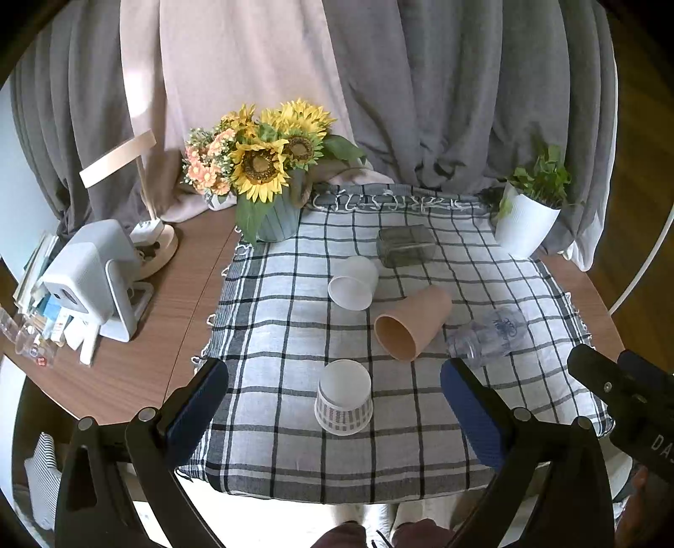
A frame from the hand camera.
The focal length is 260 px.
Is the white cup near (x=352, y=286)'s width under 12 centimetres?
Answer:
Yes
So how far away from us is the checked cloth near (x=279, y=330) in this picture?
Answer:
38.4 centimetres
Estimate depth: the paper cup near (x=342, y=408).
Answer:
22.5 centimetres
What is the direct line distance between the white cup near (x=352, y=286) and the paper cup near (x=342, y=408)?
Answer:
19.1 centimetres
